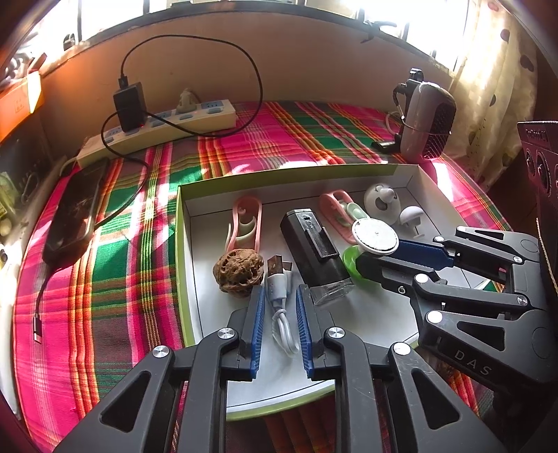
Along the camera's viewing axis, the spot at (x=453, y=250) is 0.107 meters out.
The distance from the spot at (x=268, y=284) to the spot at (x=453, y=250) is 0.124 meters.
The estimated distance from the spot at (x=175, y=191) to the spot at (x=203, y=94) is 0.256 meters.
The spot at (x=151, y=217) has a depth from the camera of 0.167 meters.
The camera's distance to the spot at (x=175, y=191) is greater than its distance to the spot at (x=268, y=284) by 0.060 meters.
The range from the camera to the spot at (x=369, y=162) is 0.250 meters.
